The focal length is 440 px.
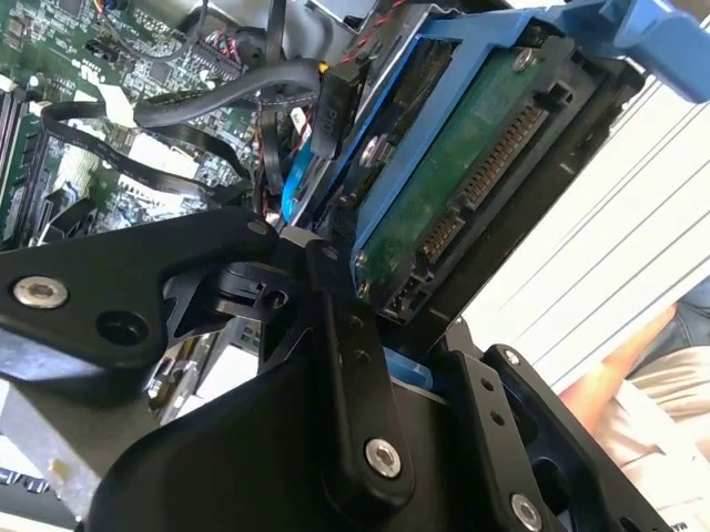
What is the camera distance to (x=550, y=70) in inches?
3.26

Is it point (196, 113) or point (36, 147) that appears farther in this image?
point (36, 147)

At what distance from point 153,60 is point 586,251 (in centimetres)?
36.3

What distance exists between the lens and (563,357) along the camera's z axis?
44.8cm

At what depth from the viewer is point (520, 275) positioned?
0.39m

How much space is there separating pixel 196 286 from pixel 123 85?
0.25m

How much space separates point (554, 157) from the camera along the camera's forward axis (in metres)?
0.09

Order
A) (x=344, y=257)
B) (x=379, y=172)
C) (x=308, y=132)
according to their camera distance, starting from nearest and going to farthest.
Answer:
(x=344, y=257), (x=379, y=172), (x=308, y=132)

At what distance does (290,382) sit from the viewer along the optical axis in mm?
79

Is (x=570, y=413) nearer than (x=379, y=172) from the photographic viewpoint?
Yes

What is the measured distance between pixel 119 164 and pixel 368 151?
0.09m

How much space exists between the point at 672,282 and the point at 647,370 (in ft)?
0.94

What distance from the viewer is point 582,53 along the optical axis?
81 millimetres

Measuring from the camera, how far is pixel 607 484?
85 millimetres

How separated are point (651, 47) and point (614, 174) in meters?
0.32

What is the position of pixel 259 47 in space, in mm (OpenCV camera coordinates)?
(-59, -136, 272)

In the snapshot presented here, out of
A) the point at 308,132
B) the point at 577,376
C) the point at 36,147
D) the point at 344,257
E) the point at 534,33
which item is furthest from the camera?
the point at 577,376

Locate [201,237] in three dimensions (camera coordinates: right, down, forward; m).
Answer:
(-0.033, -0.006, 0.093)

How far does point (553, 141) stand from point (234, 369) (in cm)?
18.7

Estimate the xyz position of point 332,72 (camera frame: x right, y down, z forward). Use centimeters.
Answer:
(-0.6, -4.9, 11.1)

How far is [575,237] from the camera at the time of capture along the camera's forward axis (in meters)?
0.37

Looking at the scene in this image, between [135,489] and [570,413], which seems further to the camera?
[570,413]

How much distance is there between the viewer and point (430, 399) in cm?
9.3
